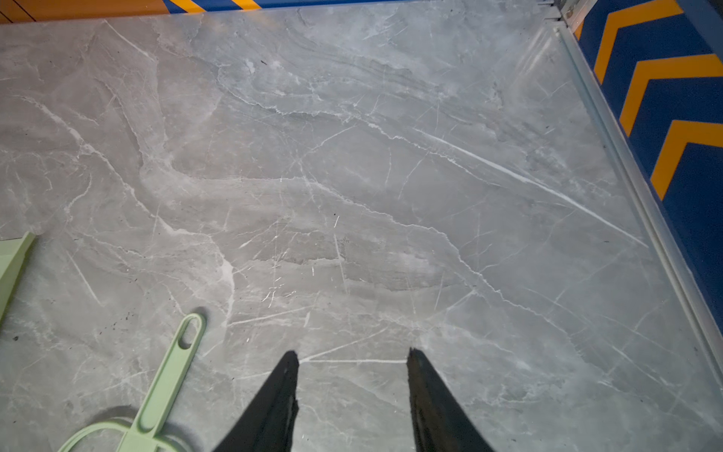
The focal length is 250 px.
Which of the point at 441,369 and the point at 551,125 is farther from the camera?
the point at 551,125

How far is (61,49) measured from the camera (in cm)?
32.9

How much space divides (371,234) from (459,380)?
0.417ft

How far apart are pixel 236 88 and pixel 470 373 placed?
0.356 m

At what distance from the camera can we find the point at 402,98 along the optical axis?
0.945 ft

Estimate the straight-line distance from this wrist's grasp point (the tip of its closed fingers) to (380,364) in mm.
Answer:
119

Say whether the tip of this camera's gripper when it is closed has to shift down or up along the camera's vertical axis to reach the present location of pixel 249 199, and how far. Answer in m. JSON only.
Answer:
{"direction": "up", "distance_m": 0.068}

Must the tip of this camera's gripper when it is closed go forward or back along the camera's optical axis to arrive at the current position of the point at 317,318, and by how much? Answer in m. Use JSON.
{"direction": "forward", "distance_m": 0.116}

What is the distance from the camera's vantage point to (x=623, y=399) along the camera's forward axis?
0.186 metres

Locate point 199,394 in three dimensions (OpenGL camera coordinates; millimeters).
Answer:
(-116, -125, -194)

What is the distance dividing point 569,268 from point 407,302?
0.473 feet

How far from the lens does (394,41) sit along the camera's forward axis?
0.321m

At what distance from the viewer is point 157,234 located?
0.238 metres

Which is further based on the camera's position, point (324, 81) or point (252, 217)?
point (324, 81)

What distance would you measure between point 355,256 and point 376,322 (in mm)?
54

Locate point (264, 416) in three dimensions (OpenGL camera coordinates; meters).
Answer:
(-0.023, -0.048, -0.065)

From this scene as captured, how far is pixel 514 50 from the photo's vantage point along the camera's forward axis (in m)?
0.311

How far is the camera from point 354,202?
245mm

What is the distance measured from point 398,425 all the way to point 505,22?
1.436ft

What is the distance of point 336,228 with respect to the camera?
0.236 meters

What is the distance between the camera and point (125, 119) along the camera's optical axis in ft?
0.940

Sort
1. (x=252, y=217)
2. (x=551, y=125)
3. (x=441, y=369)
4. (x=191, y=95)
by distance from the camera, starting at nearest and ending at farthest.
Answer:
1. (x=441, y=369)
2. (x=252, y=217)
3. (x=551, y=125)
4. (x=191, y=95)

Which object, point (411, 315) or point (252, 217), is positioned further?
point (252, 217)

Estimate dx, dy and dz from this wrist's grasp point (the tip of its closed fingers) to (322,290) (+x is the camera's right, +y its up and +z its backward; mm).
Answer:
(-25, -7, -123)

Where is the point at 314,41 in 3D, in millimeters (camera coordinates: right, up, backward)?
(-48, 211, -324)

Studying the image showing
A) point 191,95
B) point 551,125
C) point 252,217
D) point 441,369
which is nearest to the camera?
point 441,369

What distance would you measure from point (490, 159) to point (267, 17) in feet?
1.089
